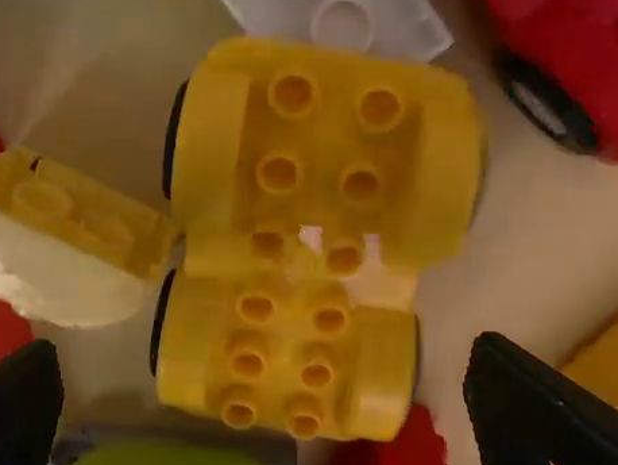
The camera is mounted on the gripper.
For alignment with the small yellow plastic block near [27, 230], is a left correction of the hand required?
yes
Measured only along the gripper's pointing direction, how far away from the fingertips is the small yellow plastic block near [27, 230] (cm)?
2.0 centimeters
